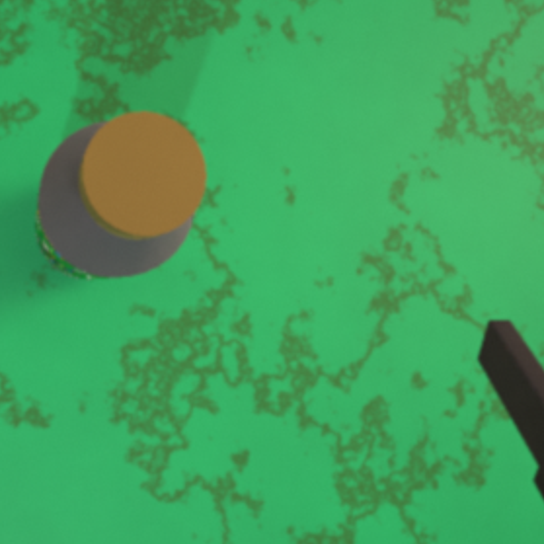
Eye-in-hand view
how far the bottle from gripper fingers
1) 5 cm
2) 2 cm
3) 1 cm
1
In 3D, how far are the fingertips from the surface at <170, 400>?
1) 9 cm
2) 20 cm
2
